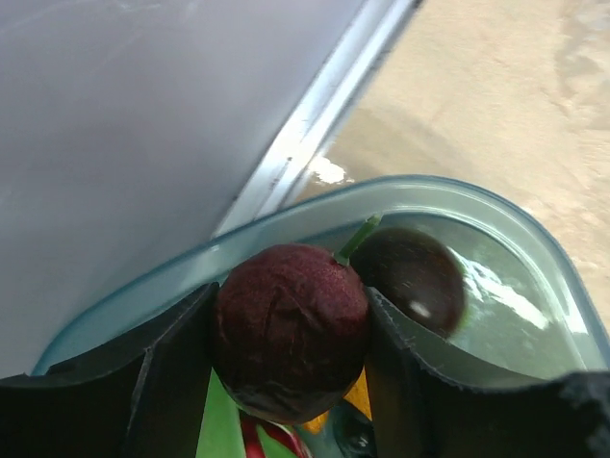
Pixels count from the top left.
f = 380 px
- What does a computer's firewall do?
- A firewall monitors network traffic and blocks connections that its rules don't allow.
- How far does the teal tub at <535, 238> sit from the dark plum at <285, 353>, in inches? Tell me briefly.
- ~4.3 in
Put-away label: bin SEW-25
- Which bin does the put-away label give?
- The label gives bin SEW-25.
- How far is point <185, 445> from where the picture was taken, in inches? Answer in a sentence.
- The camera is 4.1 in from point <185, 445>.
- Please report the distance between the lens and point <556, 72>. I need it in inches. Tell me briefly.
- Roughly 8.5 in.
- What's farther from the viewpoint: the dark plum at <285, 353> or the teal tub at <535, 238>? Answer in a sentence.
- The teal tub is the more distant one.
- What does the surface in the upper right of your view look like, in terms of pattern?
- It is beige with a mottled, blotchy pattern.
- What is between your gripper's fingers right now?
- A round, dark maroon object that looks like a fruit or vegetable is between my fingers.
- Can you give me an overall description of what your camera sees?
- I'm looking down at a translucent teal tub with my black gripper fingers reaching over it. There are dark round items along with some green, red and orange ones. Beside the tub are a smooth grey panel with a metallic edge and a beige mottled surface.
